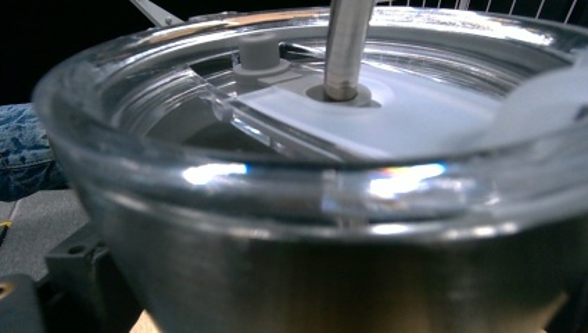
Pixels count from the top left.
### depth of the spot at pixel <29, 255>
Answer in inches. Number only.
47.9

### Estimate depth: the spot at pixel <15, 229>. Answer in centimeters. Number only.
134.0

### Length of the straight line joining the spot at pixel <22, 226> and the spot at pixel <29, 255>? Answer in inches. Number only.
8.8

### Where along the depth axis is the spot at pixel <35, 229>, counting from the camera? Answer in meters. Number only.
1.333

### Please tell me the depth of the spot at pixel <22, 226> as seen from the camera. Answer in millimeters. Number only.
1353

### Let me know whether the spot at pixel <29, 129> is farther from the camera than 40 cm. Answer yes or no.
no

